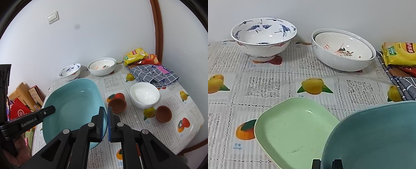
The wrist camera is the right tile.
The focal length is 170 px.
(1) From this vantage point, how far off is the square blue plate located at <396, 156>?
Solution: 13.1 cm
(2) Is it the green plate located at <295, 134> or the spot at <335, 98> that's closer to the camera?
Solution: the green plate located at <295, 134>
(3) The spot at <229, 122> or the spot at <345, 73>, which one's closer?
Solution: the spot at <229, 122>
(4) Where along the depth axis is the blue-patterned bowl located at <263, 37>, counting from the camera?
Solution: 51.2 cm
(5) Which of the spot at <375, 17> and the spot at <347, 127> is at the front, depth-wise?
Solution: the spot at <347, 127>
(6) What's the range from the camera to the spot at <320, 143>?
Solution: 29.2 cm
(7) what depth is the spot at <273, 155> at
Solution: 25.7 cm
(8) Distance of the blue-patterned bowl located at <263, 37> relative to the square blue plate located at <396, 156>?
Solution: 49.2 cm
